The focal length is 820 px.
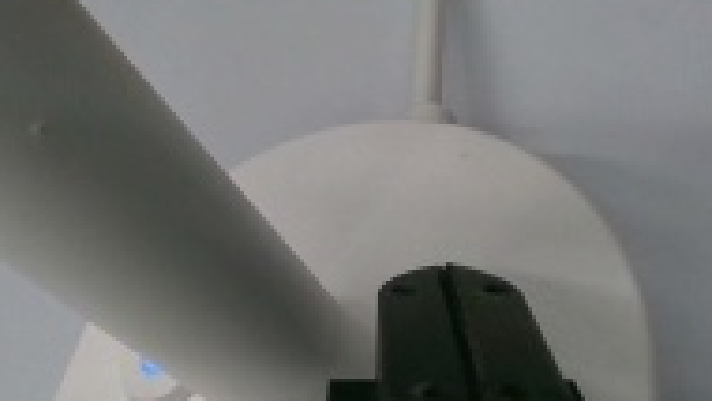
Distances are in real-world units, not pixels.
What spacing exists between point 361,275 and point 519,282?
0.085 feet

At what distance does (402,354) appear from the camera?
0.081m

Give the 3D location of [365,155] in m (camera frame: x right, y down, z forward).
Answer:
(0.002, -0.008, 0.147)

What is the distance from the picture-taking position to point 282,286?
3.76 inches

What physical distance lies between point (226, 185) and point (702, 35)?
0.119m

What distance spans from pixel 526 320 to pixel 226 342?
3.4 centimetres

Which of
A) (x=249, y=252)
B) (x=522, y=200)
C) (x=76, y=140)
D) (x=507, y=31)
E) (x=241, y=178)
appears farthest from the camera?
(x=507, y=31)

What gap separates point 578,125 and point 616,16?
2.9 centimetres

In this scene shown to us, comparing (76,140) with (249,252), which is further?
(249,252)

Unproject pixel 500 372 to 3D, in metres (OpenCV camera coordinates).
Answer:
(0.013, 0.016, 0.075)

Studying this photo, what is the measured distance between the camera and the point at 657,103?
162 millimetres

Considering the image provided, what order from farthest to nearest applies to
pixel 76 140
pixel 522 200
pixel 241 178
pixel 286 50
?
pixel 286 50, pixel 241 178, pixel 522 200, pixel 76 140

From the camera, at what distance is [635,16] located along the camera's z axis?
176 mm

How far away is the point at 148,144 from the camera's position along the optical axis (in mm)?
75

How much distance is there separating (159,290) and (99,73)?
24 millimetres

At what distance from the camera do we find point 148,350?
9.3 cm

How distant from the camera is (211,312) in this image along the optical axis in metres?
0.088

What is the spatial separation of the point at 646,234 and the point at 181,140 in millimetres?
98

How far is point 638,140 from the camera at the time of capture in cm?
15.9

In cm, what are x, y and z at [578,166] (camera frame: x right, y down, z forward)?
(4.4, -0.6, 16.2)

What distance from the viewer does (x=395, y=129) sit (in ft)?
0.484

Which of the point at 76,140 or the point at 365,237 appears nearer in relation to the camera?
the point at 76,140

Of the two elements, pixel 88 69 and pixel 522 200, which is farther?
pixel 522 200
